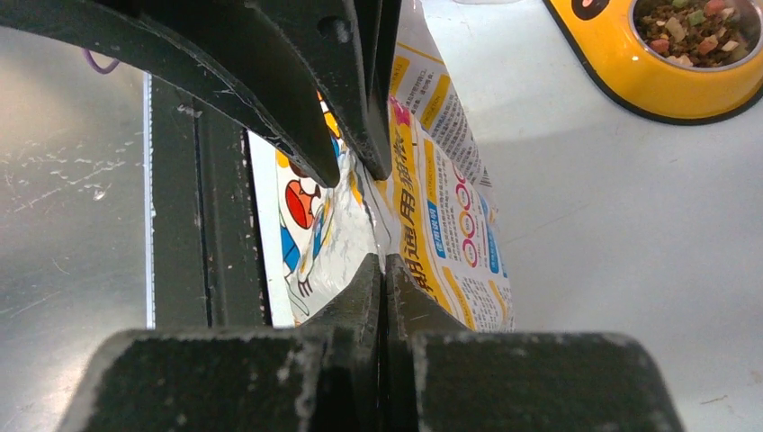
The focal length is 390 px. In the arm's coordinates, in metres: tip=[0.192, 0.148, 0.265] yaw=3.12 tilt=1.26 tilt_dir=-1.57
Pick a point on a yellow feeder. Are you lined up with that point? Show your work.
Yellow feeder: pixel (648, 85)
Going straight down, the gripper lands at: (409, 327)
Error right in the image ≈ 0.276 m
Error up in the image ≈ 0.250 m
Image right, in the arm's axes = (cos(yaw), sin(yaw)) = (cos(3.12), sin(3.12)) = (-1.000, 0.022)
Image up, in the arm's axes = (-sin(yaw), cos(yaw)) = (-0.022, -1.000)
Move = error right × image right + error up × image up = 0.276 × (-1.000, 0.022) + 0.250 × (-0.022, -1.000) = (-0.282, -0.244) m
Target = tip + move = (0.192, 0.148) + (-0.282, -0.244) = (-0.090, -0.096) m
Distance to move = √((-0.282)² + (-0.244)²) = 0.373 m
Lined up (within 0.02 m)? 0.373 ≥ 0.02, so no
